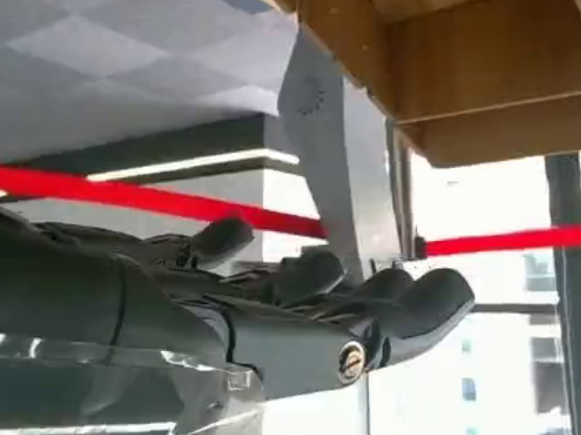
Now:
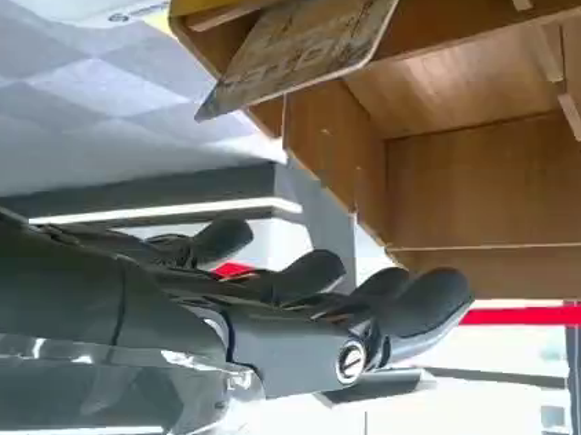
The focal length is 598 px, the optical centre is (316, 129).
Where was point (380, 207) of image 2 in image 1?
[386, 85]
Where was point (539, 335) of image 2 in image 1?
[531, 261]
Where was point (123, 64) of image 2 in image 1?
[106, 21]
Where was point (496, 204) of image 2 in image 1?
[494, 68]
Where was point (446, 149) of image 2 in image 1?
[446, 26]
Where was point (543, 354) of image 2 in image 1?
[535, 283]
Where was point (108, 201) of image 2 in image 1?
[101, 164]
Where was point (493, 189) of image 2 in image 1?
[491, 55]
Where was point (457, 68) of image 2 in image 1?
out of view
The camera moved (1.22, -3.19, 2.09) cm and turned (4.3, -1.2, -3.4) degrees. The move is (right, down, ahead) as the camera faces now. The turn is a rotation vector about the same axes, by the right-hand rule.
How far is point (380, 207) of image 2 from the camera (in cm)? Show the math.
Match in image 1: (386, 85)
Lens distortion: small
Corrected for the turn = (386, 85) rotated by (-4.3, 1.2, 3.4) degrees = (400, 134)
Shift in y = 134 − 207 = -73 px
Pixels from centre = 134 − 129 = 5 px
Depth = (focal length × move down − pixels from centre × move ahead) ÷ shift = (598 × (-3.19) − 5 × 2.09) ÷ (-73) = (-1907.62 − 10.45) ÷ (-73) = -1918.07 ÷ (-73) = 26.3 cm
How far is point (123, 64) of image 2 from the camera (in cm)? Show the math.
Match in image 1: (106, 21)
Lens distortion: small
Corrected for the turn = (106, 21) rotated by (-4.3, 1.2, 3.4) degrees = (128, 56)
Shift in y = 56 − 64 = -8 px, too small to triangulate
Estimated depth ≈ 217.5 cm
